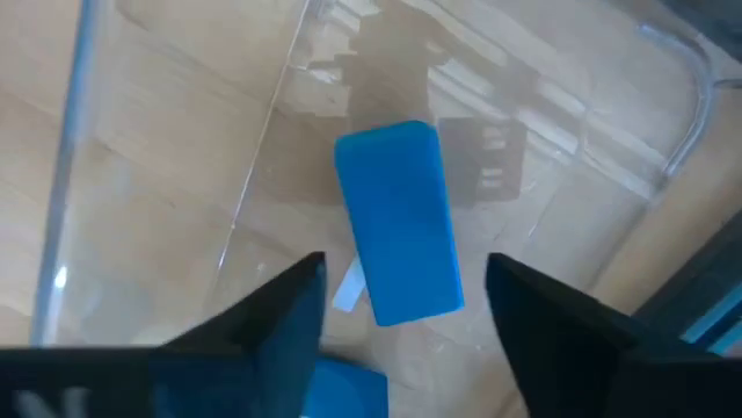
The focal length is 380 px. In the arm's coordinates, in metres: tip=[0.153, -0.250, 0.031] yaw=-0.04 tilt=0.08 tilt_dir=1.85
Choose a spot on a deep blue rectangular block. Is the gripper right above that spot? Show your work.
Deep blue rectangular block: at (400, 221)
Going straight down, the gripper lands at: (403, 254)
Gap right in the picture ~ -0.001 m
Gap up in the picture ~ 0.012 m
Picture right, in the arm's axes = (cos(yaw), sin(yaw)) = (cos(-0.04), sin(-0.04)) = (0.999, -0.040)
Picture up, in the arm's axes = (-sin(yaw), cos(yaw)) = (0.040, 0.999)
Move = gap right * picture right + gap up * picture up = -0.001 * (0.999, -0.040) + 0.012 * (0.040, 0.999) = (-0.001, 0.012) m
New position = tip + move = (0.153, -0.250) + (-0.001, 0.012) = (0.152, -0.238) m
Distance to move = sqrt((-0.001)**2 + 0.012**2) = 0.012 m
Lined up (within 0.02 m)? 0.012 < 0.02, so yes
